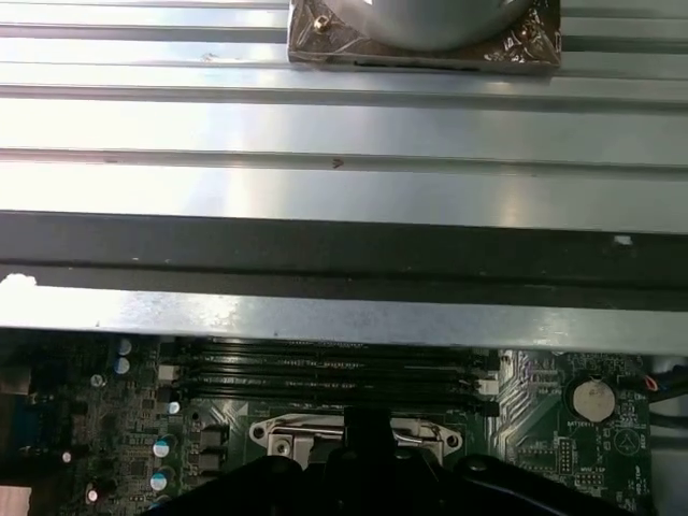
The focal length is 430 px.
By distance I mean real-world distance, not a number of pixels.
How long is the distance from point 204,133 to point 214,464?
0.595ft

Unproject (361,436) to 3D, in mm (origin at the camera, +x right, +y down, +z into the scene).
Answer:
(6, 51, 125)

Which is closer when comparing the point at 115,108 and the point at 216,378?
the point at 216,378

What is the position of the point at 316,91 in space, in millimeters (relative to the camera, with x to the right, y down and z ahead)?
(-15, -103, 255)

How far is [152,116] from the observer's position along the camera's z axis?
25.4 cm

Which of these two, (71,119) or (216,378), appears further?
(71,119)

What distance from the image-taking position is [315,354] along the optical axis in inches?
8.10

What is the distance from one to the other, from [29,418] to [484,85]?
11.83 inches

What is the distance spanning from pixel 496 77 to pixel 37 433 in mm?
311

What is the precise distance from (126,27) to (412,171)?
19.7cm

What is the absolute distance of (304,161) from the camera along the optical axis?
10.01 inches

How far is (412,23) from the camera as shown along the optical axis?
0.743 feet

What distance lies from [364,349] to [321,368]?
23mm

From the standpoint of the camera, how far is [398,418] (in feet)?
0.673

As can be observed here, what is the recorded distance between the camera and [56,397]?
21.0 cm

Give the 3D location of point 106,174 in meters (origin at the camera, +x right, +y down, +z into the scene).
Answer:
(-0.138, -0.052, 0.249)

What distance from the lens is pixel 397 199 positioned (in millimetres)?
246

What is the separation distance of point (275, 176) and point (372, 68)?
0.088 m

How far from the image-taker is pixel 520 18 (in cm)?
24.4

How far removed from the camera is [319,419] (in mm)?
206
